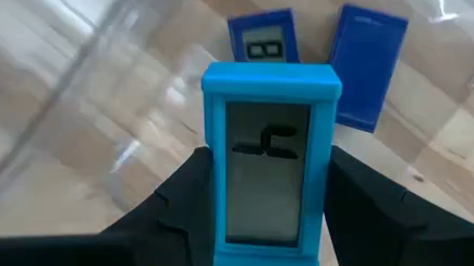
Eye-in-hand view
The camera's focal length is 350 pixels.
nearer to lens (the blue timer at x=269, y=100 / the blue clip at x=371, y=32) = The blue timer.
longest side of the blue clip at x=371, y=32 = 6.0 centimetres.
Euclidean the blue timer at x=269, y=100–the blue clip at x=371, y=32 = 11.3 centimetres.
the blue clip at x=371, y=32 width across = 3.2 centimetres.
